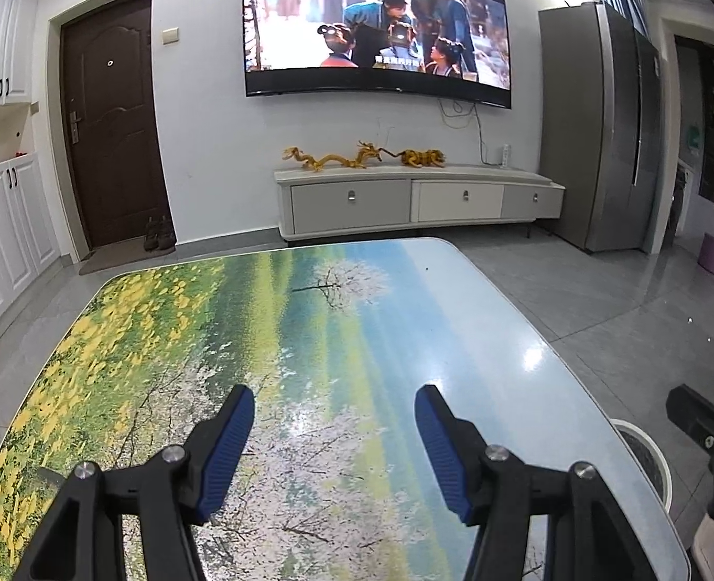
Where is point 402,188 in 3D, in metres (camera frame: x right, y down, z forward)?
(0.224, -0.498, 1.507)

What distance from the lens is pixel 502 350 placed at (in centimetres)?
28.9

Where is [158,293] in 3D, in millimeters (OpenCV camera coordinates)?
(-275, 2, 386)

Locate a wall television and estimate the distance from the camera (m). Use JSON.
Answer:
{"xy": [376, 30], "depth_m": 1.250}

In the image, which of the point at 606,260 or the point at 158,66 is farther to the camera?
the point at 606,260

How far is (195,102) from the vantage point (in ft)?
4.13

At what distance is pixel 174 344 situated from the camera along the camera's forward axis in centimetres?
29.6

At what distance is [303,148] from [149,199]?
4.192 ft

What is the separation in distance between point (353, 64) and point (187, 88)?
0.83 m

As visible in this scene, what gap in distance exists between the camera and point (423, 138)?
5.525 ft

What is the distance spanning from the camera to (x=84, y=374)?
0.801ft

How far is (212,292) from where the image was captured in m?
0.39

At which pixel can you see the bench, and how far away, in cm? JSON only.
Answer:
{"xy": [318, 330], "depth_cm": 31.9}

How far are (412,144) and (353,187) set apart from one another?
543 millimetres

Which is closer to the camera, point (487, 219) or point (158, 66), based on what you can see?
point (158, 66)

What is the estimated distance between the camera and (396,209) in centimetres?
155.1

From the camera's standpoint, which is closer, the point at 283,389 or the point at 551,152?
the point at 283,389

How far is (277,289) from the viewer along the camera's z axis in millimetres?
389

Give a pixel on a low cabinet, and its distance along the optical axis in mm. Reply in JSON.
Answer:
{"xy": [419, 203], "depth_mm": 1572}

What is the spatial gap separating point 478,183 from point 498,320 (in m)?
1.50
